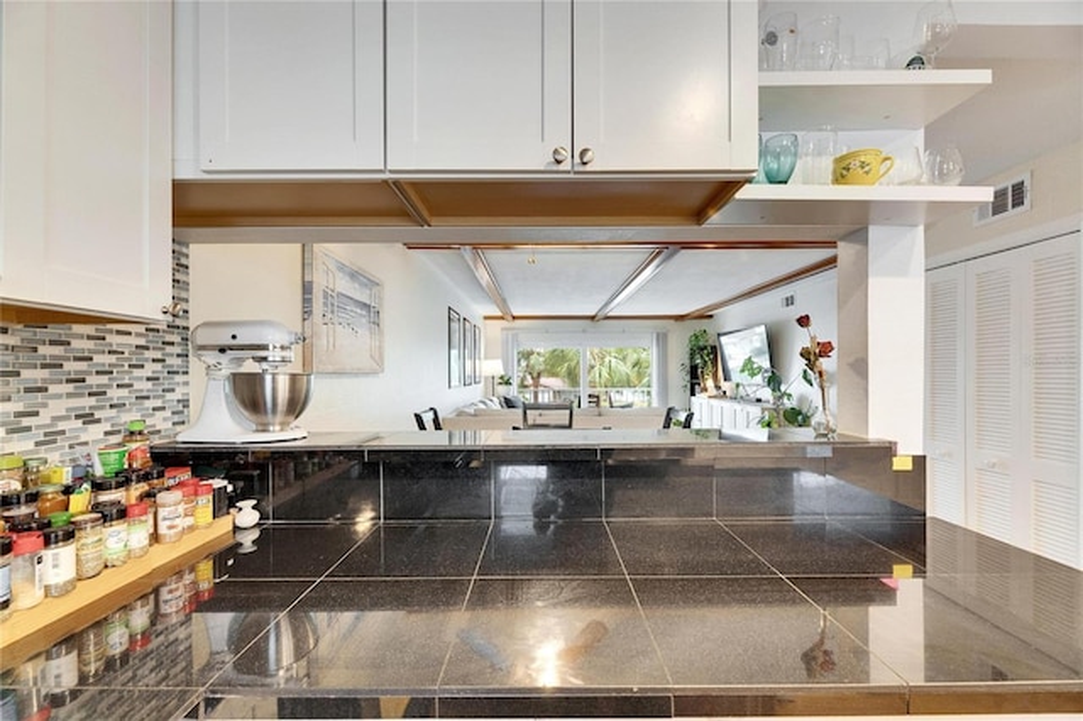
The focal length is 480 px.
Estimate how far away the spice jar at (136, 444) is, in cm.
117.0
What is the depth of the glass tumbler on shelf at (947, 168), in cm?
123.9
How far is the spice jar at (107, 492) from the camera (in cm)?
99.8
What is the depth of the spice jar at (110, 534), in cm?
92.3
